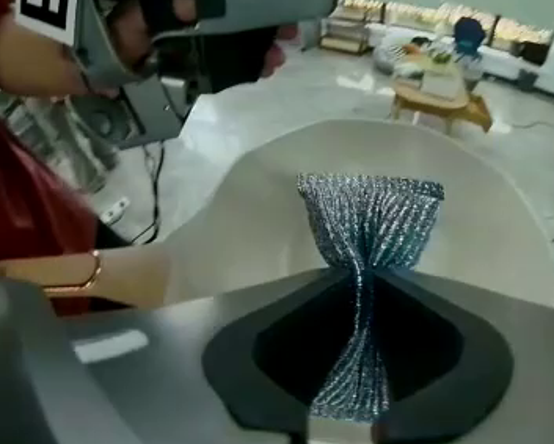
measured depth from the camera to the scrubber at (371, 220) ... 9.6cm
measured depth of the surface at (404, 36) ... 203.1cm
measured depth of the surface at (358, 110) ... 179.8cm
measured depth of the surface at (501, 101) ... 156.1cm
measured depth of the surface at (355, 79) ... 213.8cm
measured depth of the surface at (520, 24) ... 119.3cm
